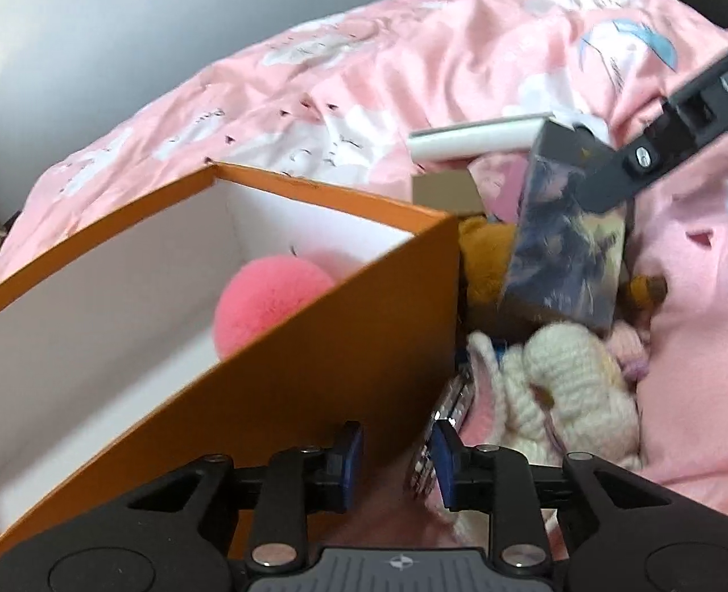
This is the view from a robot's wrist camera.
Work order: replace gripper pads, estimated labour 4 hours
Input: Give me the range from the camera to the spot at x=499, y=331. Answer in centimeters.
Output: 22.4cm
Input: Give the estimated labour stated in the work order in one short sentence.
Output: The estimated labour is 4 hours.
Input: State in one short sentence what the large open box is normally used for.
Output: It is normally used for storing or carrying things.
Input: Estimate, in the real 3D scene, the distance from the orange box at x=284, y=381 to the spot at x=416, y=328. Answer in centimeters.
Output: 6.9cm
Input: Give me the range from the camera to the orange box at x=284, y=381. Answer in centimeters.
Output: 13.1cm
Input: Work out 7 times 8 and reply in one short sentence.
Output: 7 times 8 is 56.
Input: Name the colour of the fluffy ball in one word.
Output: Pink
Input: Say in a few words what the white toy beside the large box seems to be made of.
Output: Knitted or crocheted yarn
